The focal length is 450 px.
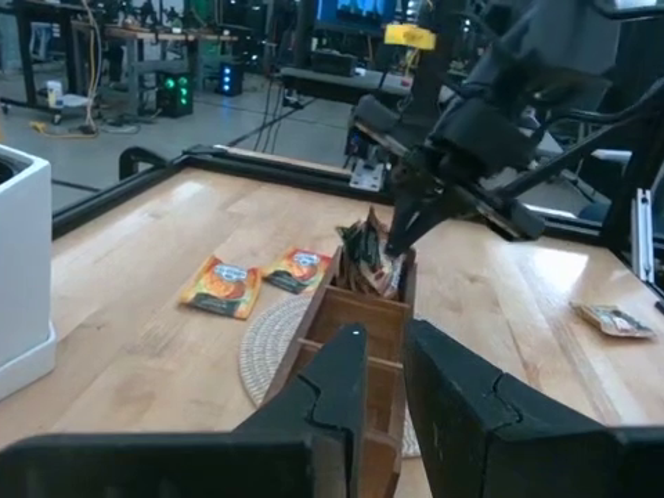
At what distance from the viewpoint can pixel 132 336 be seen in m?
0.357

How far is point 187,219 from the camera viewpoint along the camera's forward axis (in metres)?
0.566

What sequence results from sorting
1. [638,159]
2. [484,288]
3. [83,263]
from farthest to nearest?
[638,159] → [484,288] → [83,263]

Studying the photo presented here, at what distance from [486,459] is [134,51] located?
4.047 meters

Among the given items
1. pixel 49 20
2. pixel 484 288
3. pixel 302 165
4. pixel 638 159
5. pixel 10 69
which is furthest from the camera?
pixel 10 69

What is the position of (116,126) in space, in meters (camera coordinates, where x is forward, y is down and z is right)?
(3.574, -0.971, -1.707)

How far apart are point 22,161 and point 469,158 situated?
30.3 centimetres

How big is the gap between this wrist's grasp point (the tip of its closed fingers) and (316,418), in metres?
0.050

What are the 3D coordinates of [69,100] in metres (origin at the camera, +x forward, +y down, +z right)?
(3.471, -1.146, -2.022)

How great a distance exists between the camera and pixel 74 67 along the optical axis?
3.450 meters

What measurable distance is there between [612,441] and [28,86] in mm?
4339

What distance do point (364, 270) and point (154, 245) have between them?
0.847 ft

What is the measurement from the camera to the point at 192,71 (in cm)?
389.1

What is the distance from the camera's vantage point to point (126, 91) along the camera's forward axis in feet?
12.145

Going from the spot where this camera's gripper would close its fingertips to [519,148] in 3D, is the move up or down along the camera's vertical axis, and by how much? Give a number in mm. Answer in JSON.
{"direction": "up", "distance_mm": 91}

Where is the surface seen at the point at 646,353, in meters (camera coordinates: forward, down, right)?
(0.446, 0.107, 0.321)

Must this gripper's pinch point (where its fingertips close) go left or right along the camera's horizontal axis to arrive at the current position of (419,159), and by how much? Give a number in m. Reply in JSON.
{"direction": "right", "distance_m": 0.058}

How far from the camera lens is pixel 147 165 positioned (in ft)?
2.468

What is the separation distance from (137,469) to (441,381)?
0.053 m

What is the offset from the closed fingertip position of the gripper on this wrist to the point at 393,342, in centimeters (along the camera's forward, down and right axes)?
(21.5, 4.8, 3.3)

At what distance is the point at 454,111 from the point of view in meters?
0.337

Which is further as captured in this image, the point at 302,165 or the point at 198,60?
the point at 198,60

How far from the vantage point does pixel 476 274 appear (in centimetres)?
54.6

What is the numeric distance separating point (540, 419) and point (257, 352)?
322 mm

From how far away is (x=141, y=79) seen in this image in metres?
3.618

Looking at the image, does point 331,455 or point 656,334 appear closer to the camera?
point 331,455

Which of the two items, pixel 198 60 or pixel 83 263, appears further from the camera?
pixel 198 60
